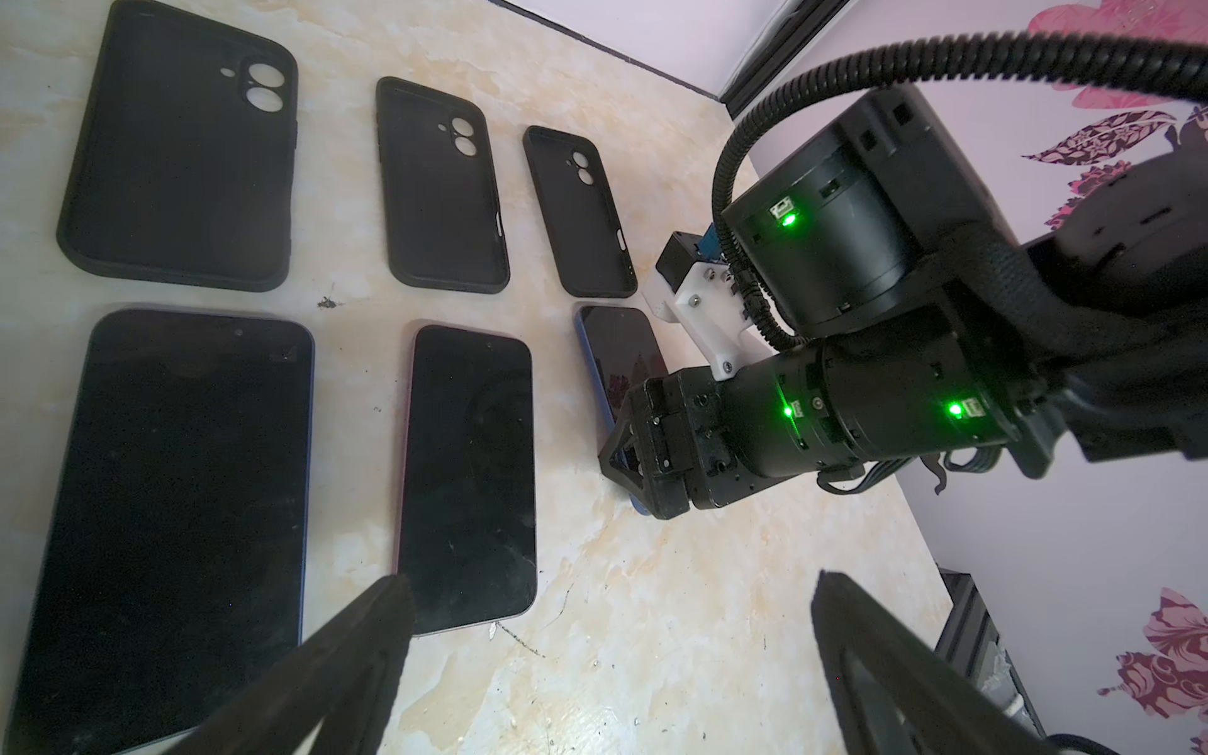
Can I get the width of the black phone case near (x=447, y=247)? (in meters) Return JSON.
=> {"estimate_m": 0.079}
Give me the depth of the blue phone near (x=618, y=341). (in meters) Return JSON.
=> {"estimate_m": 0.327}
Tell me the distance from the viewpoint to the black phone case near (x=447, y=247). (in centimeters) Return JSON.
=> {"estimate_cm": 27.3}
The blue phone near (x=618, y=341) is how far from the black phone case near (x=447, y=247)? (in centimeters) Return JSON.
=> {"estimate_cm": 13.6}
